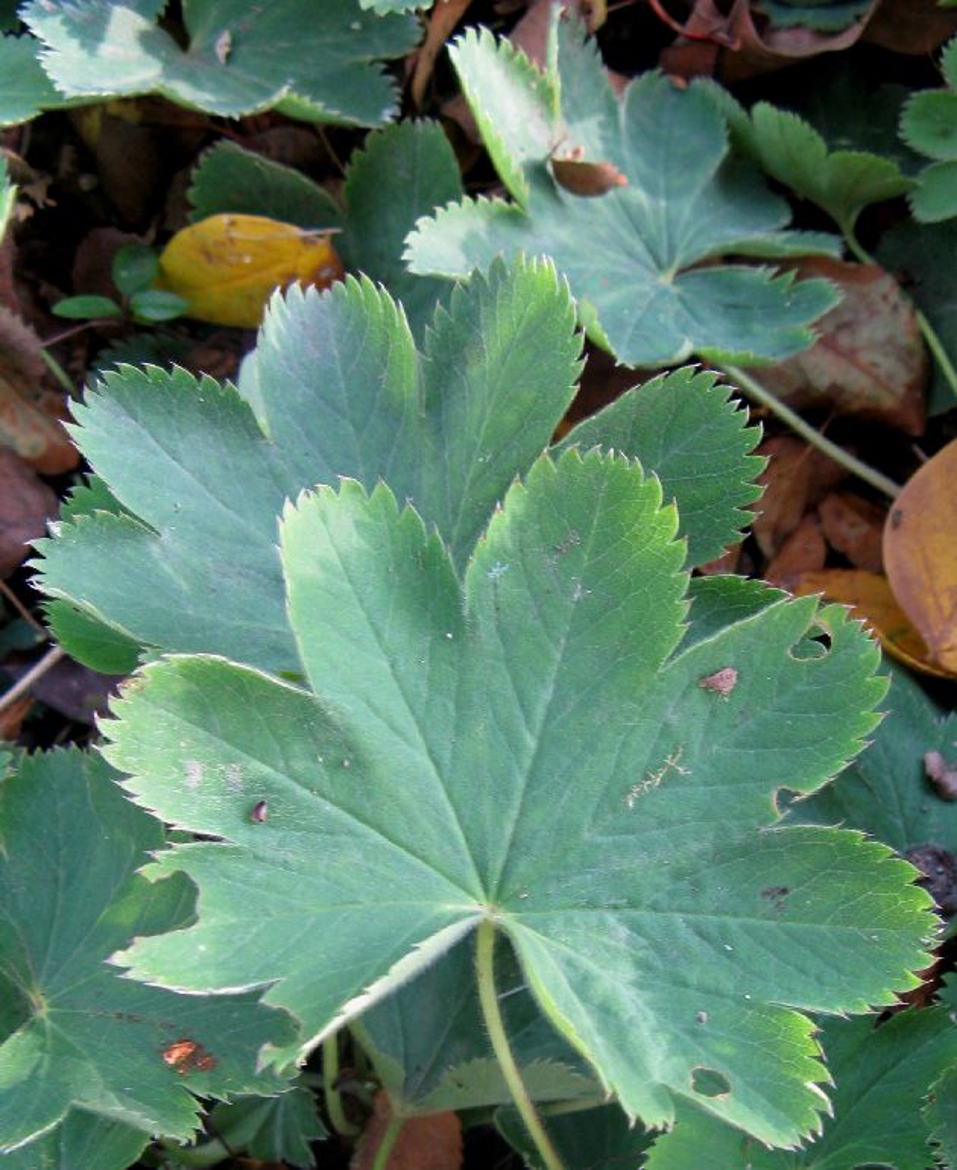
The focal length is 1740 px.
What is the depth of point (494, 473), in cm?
22.4
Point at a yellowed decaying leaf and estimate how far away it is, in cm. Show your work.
Position in the image: (242, 266)
Endpoints: (160, 275), (336, 256)
Span in the image = √((336 − 160)² + (275 − 256)²) = 177 px
Physical span ≈ 2.8 cm
Depth = focal length × physical span ÷ span in the image = 1740 × 2.8 ÷ 177 = 27.5 cm
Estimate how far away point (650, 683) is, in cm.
20.7
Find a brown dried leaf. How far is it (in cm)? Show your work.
Position in the image: (860, 351)
Endpoints: (846, 263), (869, 417)
Span in the image = √((869 − 846)² + (417 − 263)²) = 156 px
Physical span ≈ 2.5 cm
Depth = focal length × physical span ÷ span in the image = 1740 × 2.5 ÷ 156 = 27.9 cm
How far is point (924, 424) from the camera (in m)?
0.283
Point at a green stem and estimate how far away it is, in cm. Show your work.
Position in the image: (811, 432)
Endpoints: (723, 366), (895, 496)
Span in the image = √((895 − 723)² + (496 − 366)²) = 216 px
Physical span ≈ 3.4 cm
Depth = focal length × physical span ÷ span in the image = 1740 × 3.4 ÷ 216 = 27.4 cm
